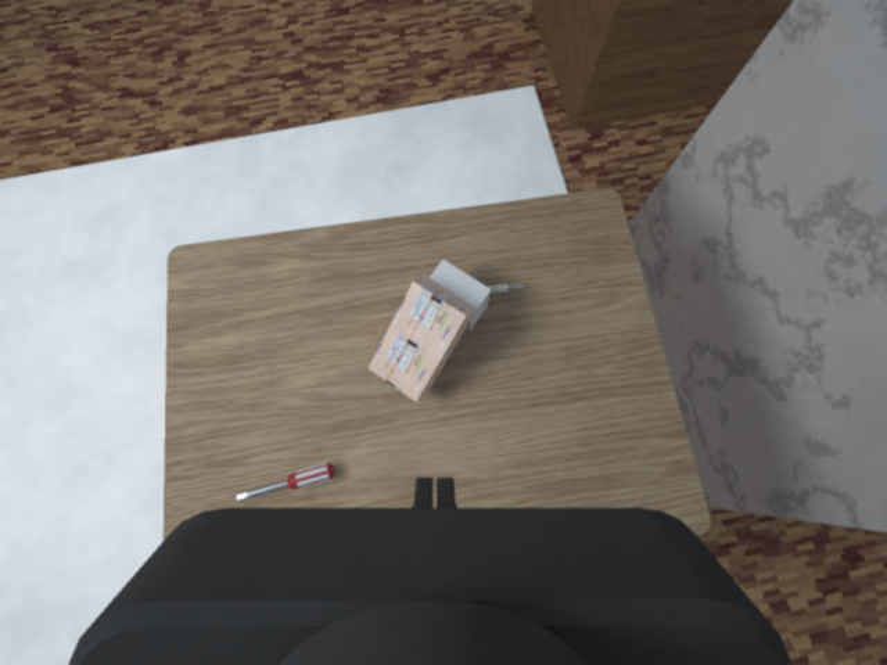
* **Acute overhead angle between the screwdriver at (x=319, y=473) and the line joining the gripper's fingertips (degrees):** 16
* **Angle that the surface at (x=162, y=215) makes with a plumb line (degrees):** 90
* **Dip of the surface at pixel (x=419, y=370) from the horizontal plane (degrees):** 35
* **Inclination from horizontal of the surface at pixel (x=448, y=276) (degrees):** 0
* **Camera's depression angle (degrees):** 74
